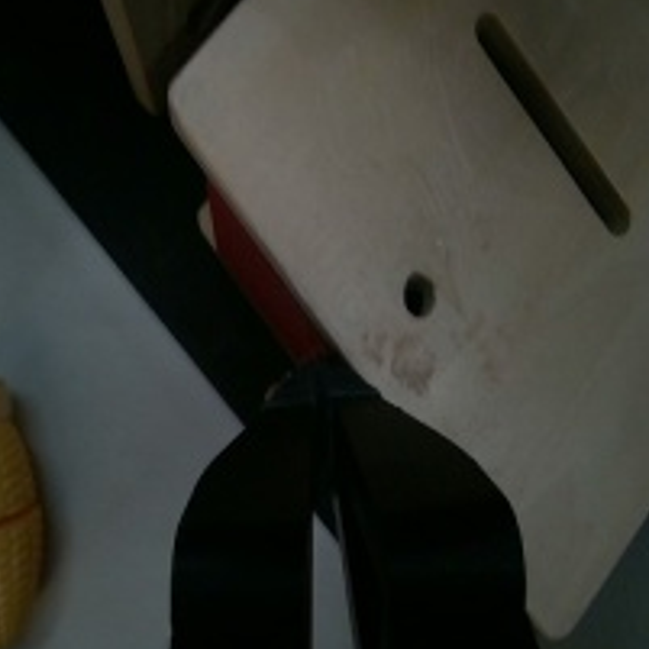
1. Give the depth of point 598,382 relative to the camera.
approximately 14.5 centimetres
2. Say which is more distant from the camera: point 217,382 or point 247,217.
point 217,382
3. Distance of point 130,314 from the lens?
approximately 23.0 centimetres
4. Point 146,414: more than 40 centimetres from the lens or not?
no
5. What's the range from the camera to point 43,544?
approximately 21.5 centimetres
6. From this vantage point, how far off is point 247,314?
approximately 24.1 centimetres
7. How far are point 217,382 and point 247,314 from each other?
approximately 2.8 centimetres
